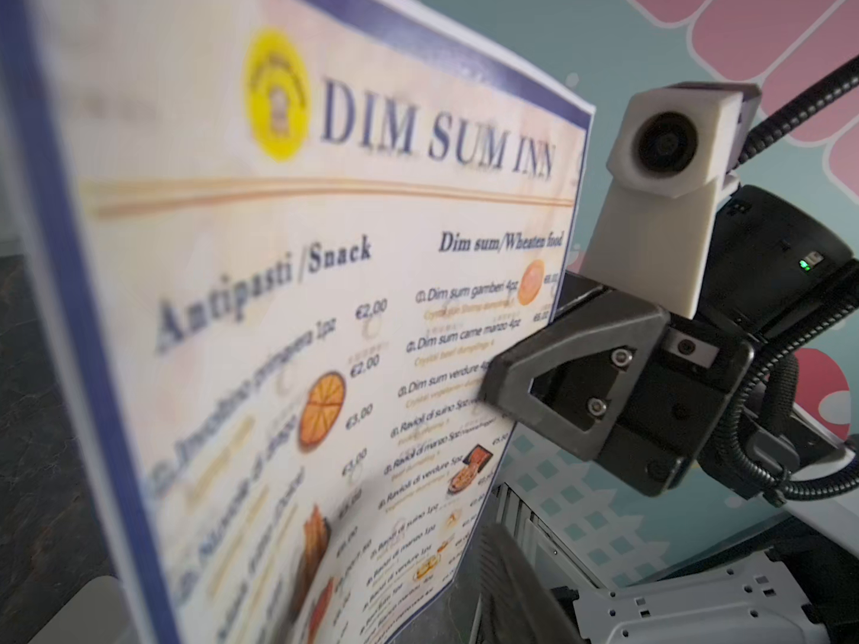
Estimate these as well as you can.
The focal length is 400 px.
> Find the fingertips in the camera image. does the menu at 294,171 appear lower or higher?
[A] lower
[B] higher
B
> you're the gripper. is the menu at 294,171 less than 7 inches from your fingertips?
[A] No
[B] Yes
B
